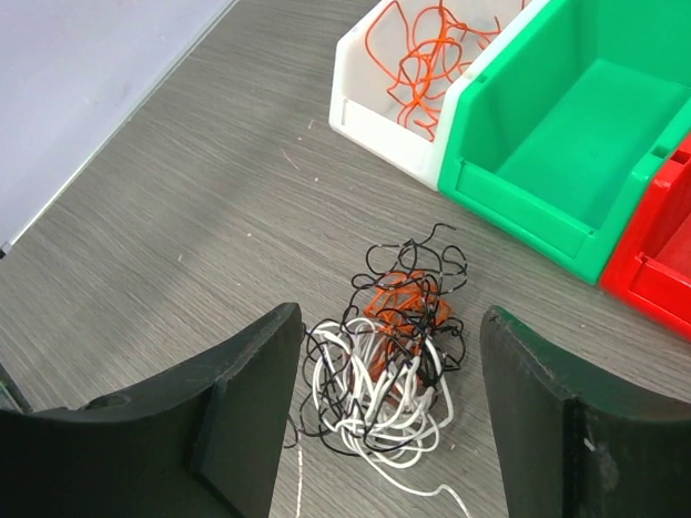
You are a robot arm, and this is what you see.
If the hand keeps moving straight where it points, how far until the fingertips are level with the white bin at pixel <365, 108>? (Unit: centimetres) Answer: I'd say 23.6 centimetres.
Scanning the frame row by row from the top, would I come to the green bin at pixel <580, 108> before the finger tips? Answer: Yes.
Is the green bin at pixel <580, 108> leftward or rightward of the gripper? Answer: Hmm, right.
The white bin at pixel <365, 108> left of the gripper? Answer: yes
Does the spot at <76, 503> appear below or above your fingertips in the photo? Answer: The spot at <76, 503> appears below the fingertips in the photo.
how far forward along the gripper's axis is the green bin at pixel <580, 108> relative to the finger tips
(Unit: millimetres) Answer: That'd be 227 millimetres.
